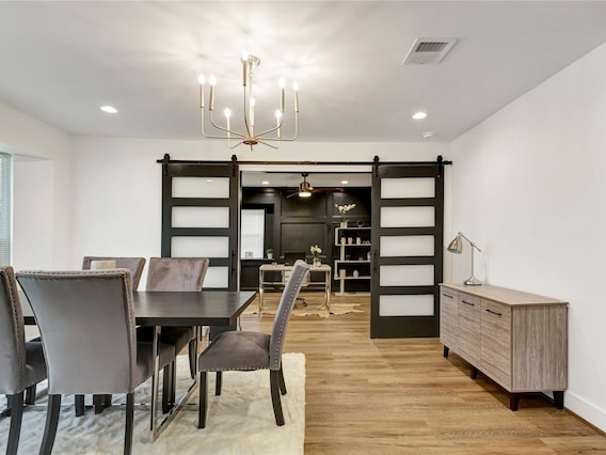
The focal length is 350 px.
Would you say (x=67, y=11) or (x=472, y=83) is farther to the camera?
(x=472, y=83)

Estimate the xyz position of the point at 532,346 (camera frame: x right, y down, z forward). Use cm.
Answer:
(169, 88, 253)

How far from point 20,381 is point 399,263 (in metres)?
3.88

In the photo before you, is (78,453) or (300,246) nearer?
(78,453)

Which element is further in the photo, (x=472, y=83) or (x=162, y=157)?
(x=162, y=157)

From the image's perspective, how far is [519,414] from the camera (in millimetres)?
2495

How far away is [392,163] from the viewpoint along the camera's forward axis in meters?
4.62

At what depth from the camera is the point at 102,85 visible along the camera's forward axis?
299cm

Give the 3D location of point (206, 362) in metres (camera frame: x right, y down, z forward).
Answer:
(-0.63, 0.88, 2.32)

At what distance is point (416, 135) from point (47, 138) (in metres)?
4.34

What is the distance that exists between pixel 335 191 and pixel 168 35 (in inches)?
248

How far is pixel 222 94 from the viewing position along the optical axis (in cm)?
313

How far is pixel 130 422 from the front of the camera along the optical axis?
197cm

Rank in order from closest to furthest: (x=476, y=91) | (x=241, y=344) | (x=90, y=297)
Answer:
(x=90, y=297) → (x=241, y=344) → (x=476, y=91)

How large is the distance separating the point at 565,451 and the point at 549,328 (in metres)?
0.80

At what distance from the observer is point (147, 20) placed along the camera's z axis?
2.05 metres

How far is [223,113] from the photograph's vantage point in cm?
361

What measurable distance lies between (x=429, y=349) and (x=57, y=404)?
3490mm

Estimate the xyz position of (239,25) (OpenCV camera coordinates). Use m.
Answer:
(-0.37, -1.19, 2.08)

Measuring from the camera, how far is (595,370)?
2299 mm

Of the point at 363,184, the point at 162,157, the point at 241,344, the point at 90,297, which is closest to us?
the point at 90,297

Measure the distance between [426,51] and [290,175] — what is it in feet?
17.0

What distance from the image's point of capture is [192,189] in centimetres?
469
